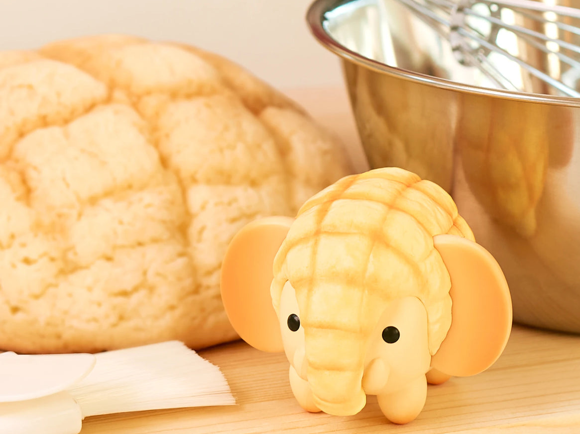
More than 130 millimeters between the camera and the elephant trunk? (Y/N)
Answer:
Y
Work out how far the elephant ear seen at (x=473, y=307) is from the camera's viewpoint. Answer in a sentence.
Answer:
Along the camera's viewing axis, the elephant ear seen at (x=473, y=307) is 315 millimeters out.
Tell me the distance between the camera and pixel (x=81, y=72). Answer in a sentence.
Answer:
The distance from the camera to pixel (x=81, y=72) comes out to 369 millimeters.
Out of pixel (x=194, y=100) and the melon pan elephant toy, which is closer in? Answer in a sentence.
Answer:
Of pixel (x=194, y=100) and the melon pan elephant toy, the lower depth value goes to the melon pan elephant toy.
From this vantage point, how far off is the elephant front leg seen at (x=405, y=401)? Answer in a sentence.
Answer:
The z-distance from the camera to the elephant front leg seen at (x=405, y=401) is 318 millimeters.
